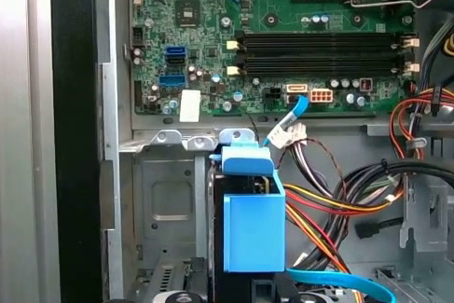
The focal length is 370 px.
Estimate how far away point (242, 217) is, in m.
0.122
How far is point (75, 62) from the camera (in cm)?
16.0
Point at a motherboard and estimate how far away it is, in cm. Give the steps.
Position in the image: (244, 18)
Edges: (131, 11), (412, 11)
Apparent size = 412 - 131 = 281 px
True size ≈ 24.2 cm
Depth = focal length * true size / apparent size = 370 * 24.2 / 281 = 31.9 cm
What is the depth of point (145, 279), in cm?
31.8
